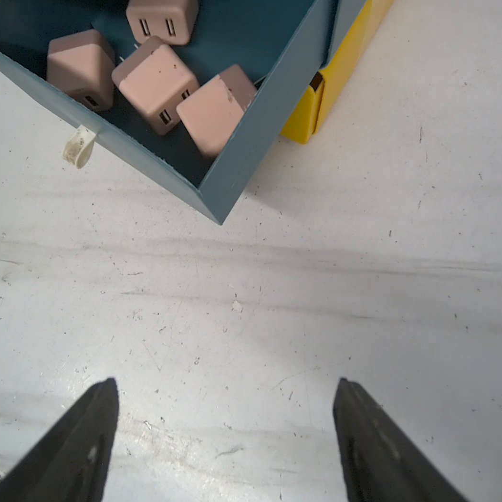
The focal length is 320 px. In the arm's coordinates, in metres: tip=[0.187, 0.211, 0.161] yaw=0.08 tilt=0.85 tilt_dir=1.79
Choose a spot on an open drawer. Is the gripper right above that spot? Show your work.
Open drawer: pixel (279, 99)
Going straight down, the gripper lands at: (260, 373)
Offset right in the image ≈ 0.021 m
Offset up in the image ≈ 0.130 m
Image right, in the arm's axes = (cos(yaw), sin(yaw)) = (cos(0.08), sin(0.08)) = (0.997, 0.080)
Image up, in the arm's axes = (-sin(yaw), cos(yaw)) = (-0.080, 0.997)
Move = offset right * image right + offset up * image up = 0.021 * (0.997, 0.080) + 0.130 * (-0.080, 0.997) = (0.011, 0.131) m
Target = tip + move = (0.187, 0.211) + (0.011, 0.131) = (0.198, 0.342) m
Distance to move = sqrt(0.011^2 + 0.131^2) = 0.131 m
Lined up (within 0.02 m)? 0.131 >= 0.02, so no
